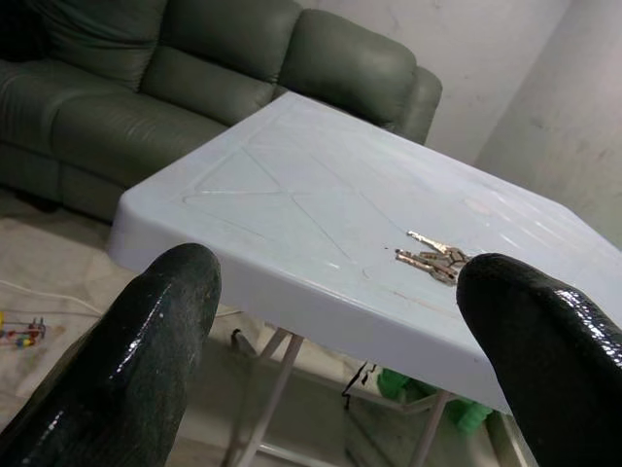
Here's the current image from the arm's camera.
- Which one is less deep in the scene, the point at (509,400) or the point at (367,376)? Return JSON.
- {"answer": "point at (509,400)"}
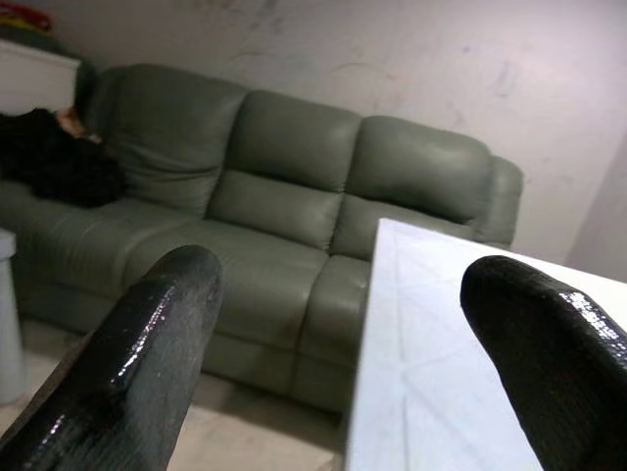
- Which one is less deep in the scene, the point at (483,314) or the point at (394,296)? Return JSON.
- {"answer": "point at (483,314)"}
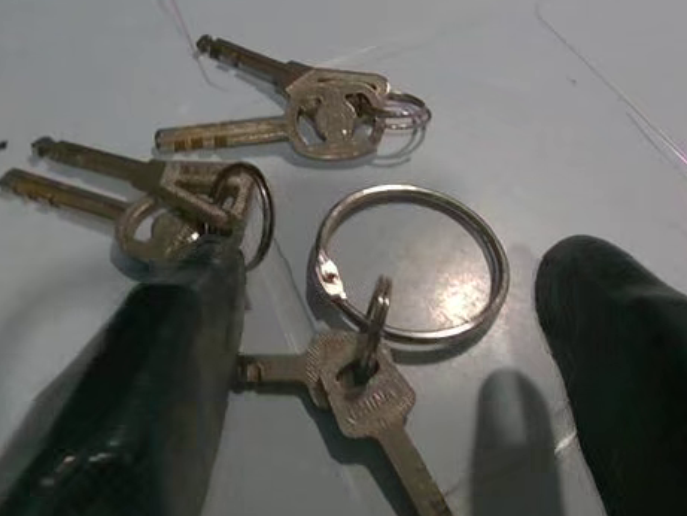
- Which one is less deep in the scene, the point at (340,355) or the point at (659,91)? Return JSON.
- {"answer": "point at (340,355)"}
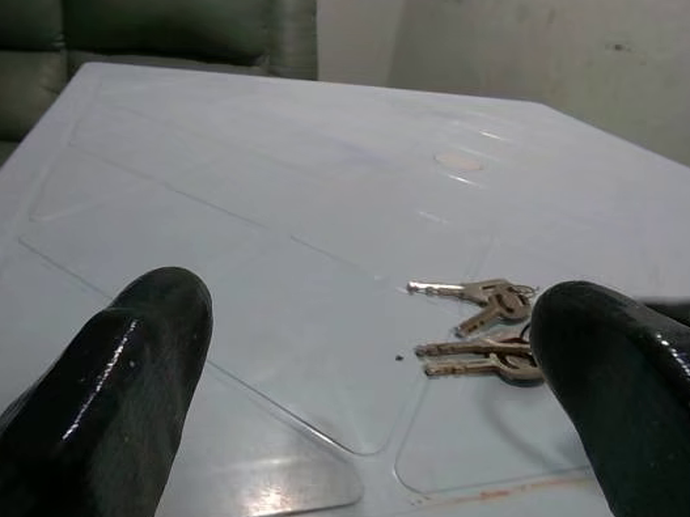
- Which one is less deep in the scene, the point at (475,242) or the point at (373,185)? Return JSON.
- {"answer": "point at (475,242)"}
